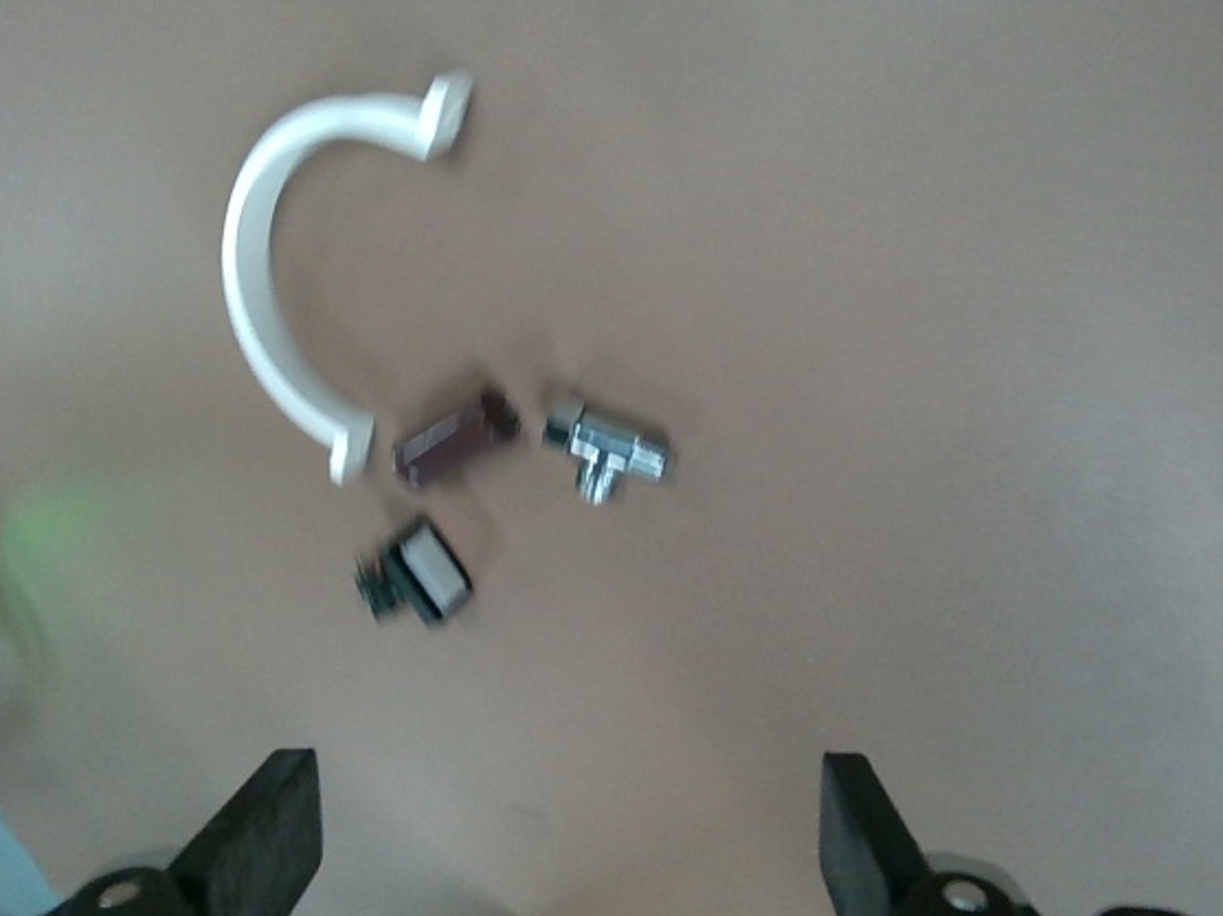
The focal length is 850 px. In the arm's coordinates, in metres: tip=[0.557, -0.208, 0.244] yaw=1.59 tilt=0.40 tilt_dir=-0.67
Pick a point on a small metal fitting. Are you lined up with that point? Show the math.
Small metal fitting: pixel (613, 447)
Where the gripper would land: (742, 410)
Error right in the image: about -0.056 m
Error up in the image: about -0.017 m
Image right, in the arm's axes = (cos(yaw), sin(yaw)) = (cos(1.59), sin(1.59)) = (-0.019, 1.000)
Image up, in the arm's axes = (-sin(yaw), cos(yaw)) = (-1.000, -0.019)
Move = error right * image right + error up * image up = -0.056 * (-0.019, 1.000) + (-0.017) * (-1.000, -0.019) = (0.018, -0.056) m
New position = tip + move = (0.557, -0.208) + (0.018, -0.056) = (0.575, -0.264) m
Length of the move = sqrt(0.018^2 + (-0.056)^2) = 0.059 m
Lined up (within 0.02 m)? 0.059 >= 0.02, so no
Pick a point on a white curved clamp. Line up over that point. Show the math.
White curved clamp: pixel (420, 128)
Where the gripper would land: (742, 410)
Error right in the image: about -0.137 m
Error up in the image: about 0.121 m
Image right, in the arm's axes = (cos(yaw), sin(yaw)) = (cos(1.59), sin(1.59)) = (-0.019, 1.000)
Image up, in the arm's axes = (-sin(yaw), cos(yaw)) = (-1.000, -0.019)
Move = error right * image right + error up * image up = -0.137 * (-0.019, 1.000) + 0.121 * (-1.000, -0.019) = (-0.118, -0.139) m
New position = tip + move = (0.557, -0.208) + (-0.118, -0.139) = (0.439, -0.347) m
Length of the move = sqrt((-0.118)^2 + (-0.139)^2) = 0.182 m
Lined up to begin with (within 0.02 m)? 0.182 >= 0.02, so no
